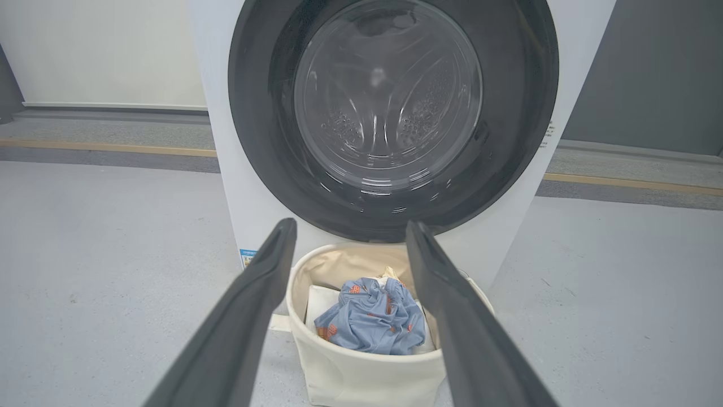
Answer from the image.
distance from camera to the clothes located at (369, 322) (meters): 0.450
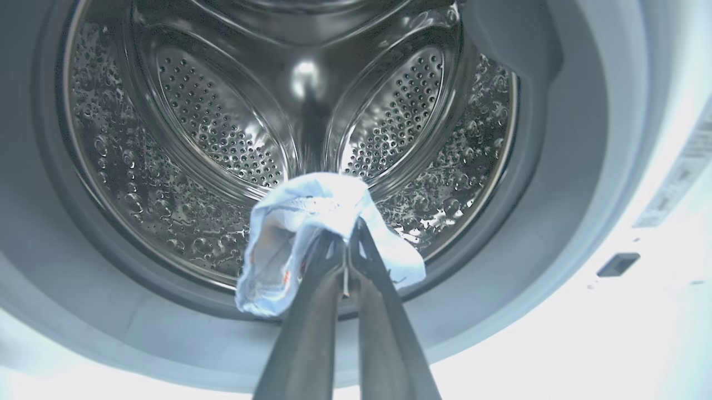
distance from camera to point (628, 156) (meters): 0.114
